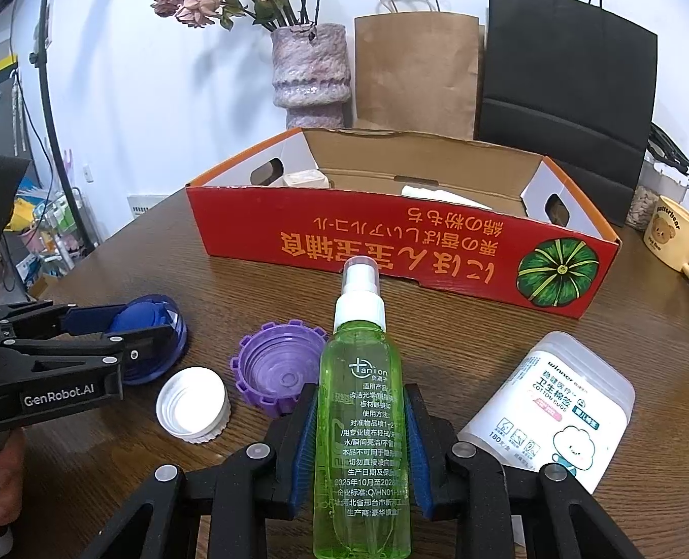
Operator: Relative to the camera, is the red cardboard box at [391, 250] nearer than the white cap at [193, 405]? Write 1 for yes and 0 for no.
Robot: 0
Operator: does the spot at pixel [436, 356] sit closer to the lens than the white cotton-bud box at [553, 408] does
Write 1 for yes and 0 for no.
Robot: 0
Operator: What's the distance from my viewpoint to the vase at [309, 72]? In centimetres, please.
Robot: 40.4
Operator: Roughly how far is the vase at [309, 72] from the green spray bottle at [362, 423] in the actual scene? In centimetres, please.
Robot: 48.6
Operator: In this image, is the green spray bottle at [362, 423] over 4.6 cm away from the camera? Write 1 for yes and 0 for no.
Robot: 1
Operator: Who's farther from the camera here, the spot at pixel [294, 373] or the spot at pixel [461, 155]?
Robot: spot at pixel [461, 155]
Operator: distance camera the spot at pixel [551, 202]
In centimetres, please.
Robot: 26.3
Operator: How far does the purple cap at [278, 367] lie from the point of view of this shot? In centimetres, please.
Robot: 15.3
